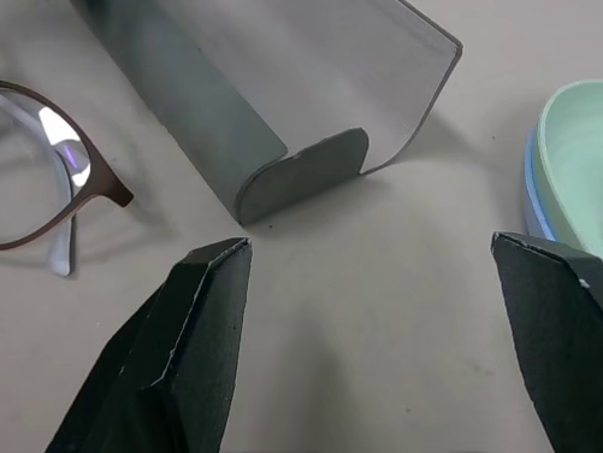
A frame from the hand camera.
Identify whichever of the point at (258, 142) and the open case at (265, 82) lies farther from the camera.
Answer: the open case at (265, 82)
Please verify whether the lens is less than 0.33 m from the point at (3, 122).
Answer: yes
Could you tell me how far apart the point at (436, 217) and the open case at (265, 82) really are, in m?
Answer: around 0.095 m
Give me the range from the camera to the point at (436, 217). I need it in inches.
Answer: around 7.3 in
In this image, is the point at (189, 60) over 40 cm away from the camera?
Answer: no
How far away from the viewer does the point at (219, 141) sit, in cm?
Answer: around 14.9 cm
